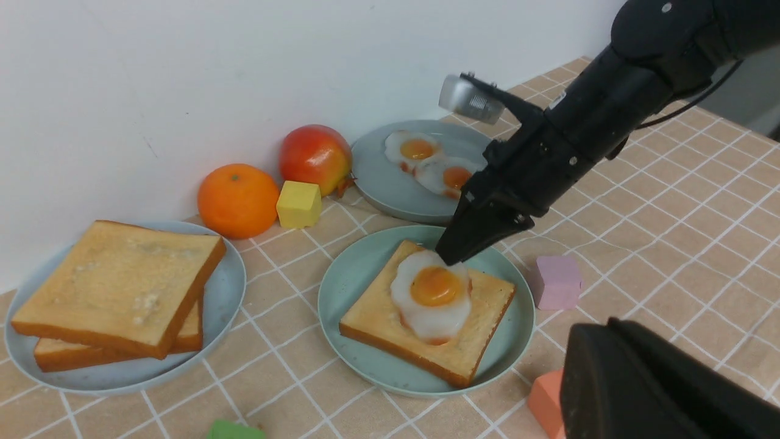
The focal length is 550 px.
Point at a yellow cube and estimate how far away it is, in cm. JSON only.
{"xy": [299, 205], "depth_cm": 53.6}
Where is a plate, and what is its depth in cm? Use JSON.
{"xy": [125, 377], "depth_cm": 41.7}
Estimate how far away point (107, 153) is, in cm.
47.8
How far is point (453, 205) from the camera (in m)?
0.593
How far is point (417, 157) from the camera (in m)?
0.649
